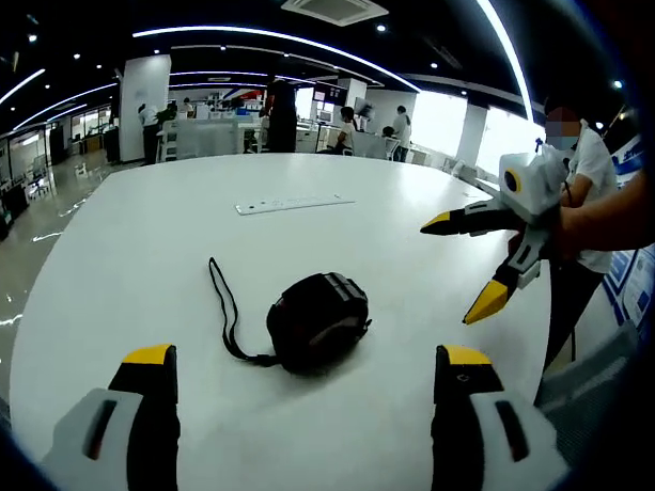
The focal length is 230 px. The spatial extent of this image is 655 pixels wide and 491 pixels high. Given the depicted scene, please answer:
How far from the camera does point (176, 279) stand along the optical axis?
0.798 feet

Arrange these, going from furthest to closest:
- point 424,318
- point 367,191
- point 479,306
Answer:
point 367,191, point 424,318, point 479,306

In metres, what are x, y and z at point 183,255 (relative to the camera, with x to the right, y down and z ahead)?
(-0.211, 0.015, 0.284)

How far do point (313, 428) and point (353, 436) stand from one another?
0.034 meters

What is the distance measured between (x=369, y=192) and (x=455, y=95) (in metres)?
5.800

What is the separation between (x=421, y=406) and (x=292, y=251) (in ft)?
0.902

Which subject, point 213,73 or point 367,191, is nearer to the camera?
point 367,191

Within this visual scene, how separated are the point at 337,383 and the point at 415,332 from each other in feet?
0.395

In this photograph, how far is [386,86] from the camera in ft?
18.287

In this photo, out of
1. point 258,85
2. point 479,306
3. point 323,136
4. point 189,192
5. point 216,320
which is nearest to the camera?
point 479,306

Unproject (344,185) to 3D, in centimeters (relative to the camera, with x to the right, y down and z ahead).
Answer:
(5.5, -19.2, 70.0)

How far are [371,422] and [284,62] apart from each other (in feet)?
23.105

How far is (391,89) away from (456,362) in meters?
7.522

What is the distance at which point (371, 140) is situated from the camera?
1.561 metres

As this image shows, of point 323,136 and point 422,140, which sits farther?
point 422,140

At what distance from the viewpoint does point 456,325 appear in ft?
0.868

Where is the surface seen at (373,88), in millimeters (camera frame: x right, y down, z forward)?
(1568, -5123, 5961)

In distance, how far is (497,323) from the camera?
0.272 m

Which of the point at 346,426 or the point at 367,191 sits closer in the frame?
the point at 346,426

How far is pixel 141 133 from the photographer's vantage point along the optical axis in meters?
3.105

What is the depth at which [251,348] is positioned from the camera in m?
0.194

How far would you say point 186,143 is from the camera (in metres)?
1.174

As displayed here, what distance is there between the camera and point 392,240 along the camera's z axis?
0.438m
